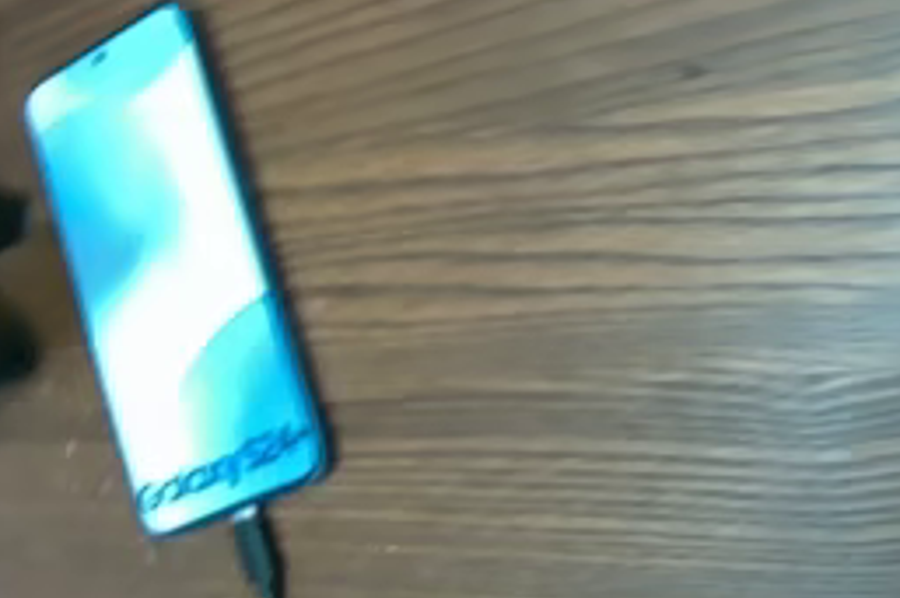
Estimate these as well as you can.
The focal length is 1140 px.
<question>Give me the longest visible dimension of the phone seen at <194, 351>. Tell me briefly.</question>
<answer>156 millimetres, roughly.</answer>
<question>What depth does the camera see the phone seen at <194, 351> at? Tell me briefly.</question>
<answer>Close to 351 millimetres.</answer>
